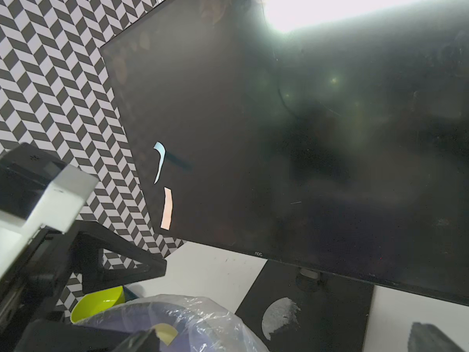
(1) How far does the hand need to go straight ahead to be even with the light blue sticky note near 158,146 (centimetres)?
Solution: 37 cm
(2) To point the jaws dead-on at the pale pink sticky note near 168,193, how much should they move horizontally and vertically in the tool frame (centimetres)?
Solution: 17 cm to the left and 14 cm down
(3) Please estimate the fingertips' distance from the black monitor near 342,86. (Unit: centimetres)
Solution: 22 cm
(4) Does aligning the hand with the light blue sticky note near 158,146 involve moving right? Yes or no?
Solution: no
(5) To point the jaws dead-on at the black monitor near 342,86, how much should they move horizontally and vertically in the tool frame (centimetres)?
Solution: 8 cm to the right and 5 cm up
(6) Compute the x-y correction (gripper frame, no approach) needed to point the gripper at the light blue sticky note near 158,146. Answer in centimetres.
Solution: 18 cm to the left and 6 cm down
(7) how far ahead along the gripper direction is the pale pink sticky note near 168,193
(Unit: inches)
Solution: 14 in
